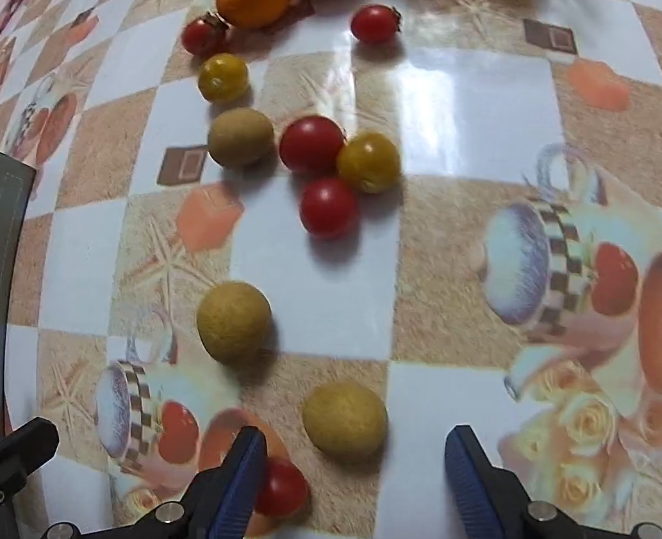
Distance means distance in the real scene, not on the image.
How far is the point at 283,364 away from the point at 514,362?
0.263 ft

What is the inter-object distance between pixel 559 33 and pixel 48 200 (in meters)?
0.285

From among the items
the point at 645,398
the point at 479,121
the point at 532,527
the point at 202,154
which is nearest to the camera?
the point at 532,527

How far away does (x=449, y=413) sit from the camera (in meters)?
0.120

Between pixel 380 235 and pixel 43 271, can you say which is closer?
pixel 380 235

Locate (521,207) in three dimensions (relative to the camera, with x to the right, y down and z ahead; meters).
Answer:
(0.066, -0.024, 0.128)

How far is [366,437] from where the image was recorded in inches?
4.32

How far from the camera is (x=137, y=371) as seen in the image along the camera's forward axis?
15.3cm

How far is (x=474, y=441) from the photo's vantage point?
0.319ft

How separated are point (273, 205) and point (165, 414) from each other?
0.095 metres

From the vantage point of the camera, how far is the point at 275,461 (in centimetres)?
12.4

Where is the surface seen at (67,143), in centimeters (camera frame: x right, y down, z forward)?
(-16.3, -8.6, 19.8)

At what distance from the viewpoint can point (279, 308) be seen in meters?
0.142

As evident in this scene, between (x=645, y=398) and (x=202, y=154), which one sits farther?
(x=202, y=154)

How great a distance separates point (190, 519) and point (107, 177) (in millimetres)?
174

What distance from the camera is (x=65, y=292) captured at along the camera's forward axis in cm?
17.3

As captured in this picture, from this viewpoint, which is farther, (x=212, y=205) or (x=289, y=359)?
(x=212, y=205)

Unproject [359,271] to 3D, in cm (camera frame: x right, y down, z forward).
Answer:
(1.0, 0.1, 13.7)

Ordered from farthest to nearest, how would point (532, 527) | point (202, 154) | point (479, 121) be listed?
point (202, 154) > point (479, 121) > point (532, 527)

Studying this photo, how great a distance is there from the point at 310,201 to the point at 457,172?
54 millimetres

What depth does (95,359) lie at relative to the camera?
0.526 feet

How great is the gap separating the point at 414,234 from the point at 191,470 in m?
0.126

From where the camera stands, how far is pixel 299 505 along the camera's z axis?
115 millimetres
